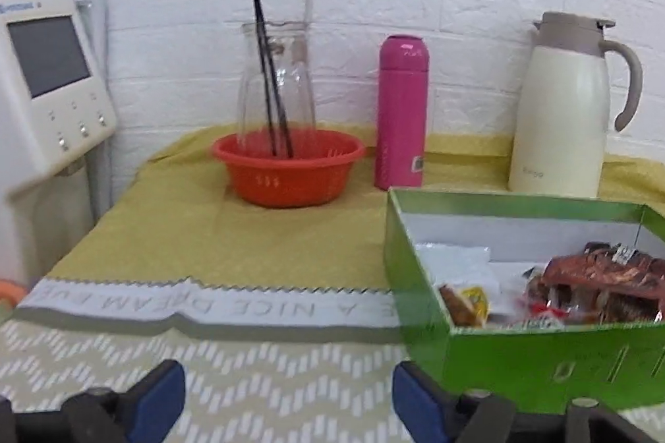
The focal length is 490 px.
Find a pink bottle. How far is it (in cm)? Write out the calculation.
Pixel: (402, 112)
Edge pixels: (376, 112), (427, 113)
Size in the image = sqrt((427 - 376)^2 + (113 - 112)^2) = 51 px
Physical size: about 6.5 cm
Depth = focal length * physical size / size in the image = 490 * 6.5 / 51 = 62.5 cm
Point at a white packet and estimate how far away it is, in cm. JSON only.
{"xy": [455, 257], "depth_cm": 41.2}
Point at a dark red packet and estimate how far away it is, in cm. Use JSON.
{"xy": [613, 273], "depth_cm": 32.1}
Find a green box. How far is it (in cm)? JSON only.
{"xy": [607, 362], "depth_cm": 23.3}
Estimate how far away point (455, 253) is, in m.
0.419
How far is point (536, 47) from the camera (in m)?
0.558
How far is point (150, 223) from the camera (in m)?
0.517
